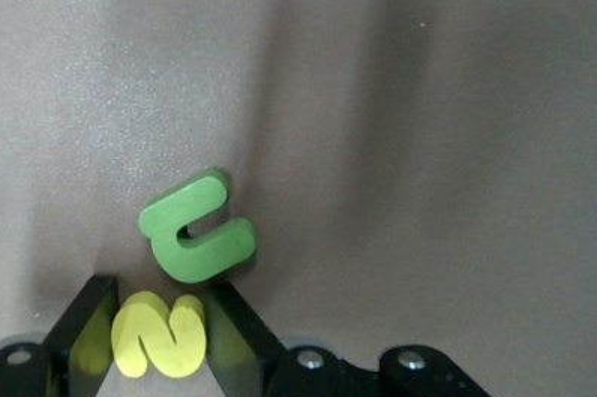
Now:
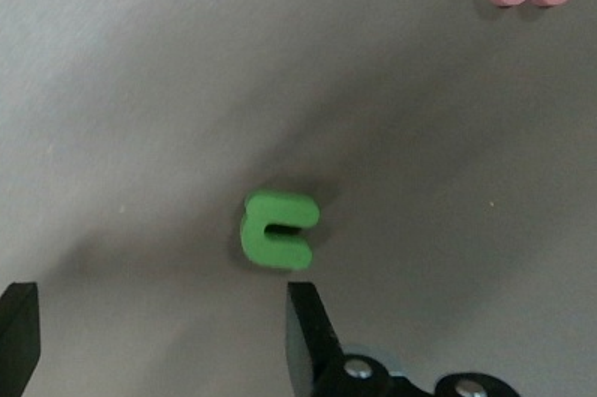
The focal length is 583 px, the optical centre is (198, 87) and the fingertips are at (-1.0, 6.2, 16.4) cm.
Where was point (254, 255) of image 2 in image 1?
[182, 273]
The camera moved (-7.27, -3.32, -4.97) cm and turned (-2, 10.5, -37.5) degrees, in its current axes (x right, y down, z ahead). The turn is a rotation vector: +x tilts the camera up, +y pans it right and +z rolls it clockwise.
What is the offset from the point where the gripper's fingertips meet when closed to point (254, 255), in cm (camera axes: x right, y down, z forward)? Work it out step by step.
Match in image 1: (182, 273)
Lens distortion: small
With the camera's turn undone = (182, 273) rotated by (2, -10.5, 37.5) degrees = (-27, 175)
Disparity in x = -27 - 254 = -281 px
Pixels from centre = -27 - 198 = -225 px
Depth = (focal length * move right - pixels from centre * move ahead) / disparity = (583 * (-7.27) - (-225) * (-4.97)) / (-281) = (-4238.41 - 1118.25) / (-281) = -5356.66 / (-281) = 19.1 cm
Right of the camera = (x - centre x) * depth / focal length = (254 - 198) * 19.1 / 583 = 1.8 cm
Down from the camera = (y - centre y) * depth / focal length = (255 - 87) * 19.1 / 583 = 5.5 cm
Offset = (right, down, depth) - fingertips = (1.8, 5.5, 19.1) - (-1.0, 6.2, 16.4) = (2.8, -0.7, 2.7) cm
Would closing now pinch that exact spot? no
